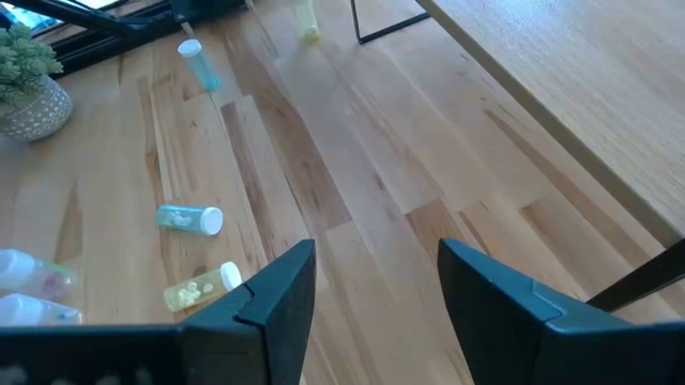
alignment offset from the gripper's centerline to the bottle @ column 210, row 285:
left by 13.7 centimeters, down by 13.2 centimeters
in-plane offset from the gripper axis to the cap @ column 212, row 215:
left by 14.4 centimeters, down by 8.3 centimeters
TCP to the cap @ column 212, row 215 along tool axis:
21.1 centimeters
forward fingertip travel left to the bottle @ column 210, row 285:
16.6 centimeters
